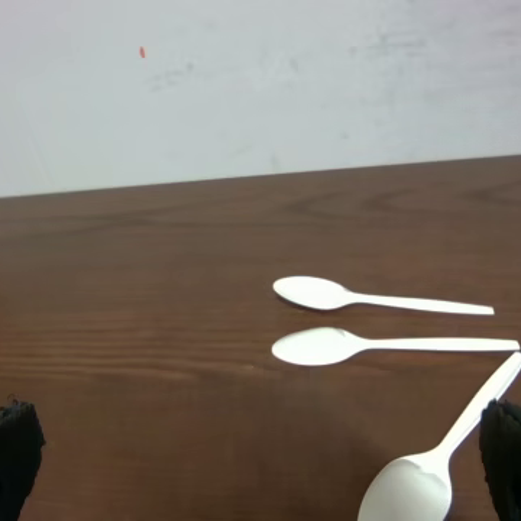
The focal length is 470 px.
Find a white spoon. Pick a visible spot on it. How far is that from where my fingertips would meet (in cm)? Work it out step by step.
Where the fingertips would meet: pixel (250, 427), depth ≈ 9.5 cm
White spoon: pixel (320, 346), depth ≈ 34.2 cm
Ahead = object depth − fingertip depth = 34.2 − 9.5 = 24.7 cm
Right of the fingertips ≈ 4.8 cm
Down from the fingertips ≈ 2.8 cm
Straight-line distance = √(ahead² + right² + down²) = √(24.7² + 4.8² + 2.8²) = 25.3 cm
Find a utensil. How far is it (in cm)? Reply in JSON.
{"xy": [407, 497], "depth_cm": 24.0}
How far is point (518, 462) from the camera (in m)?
0.081
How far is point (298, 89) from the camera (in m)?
0.538
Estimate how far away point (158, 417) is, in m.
0.307
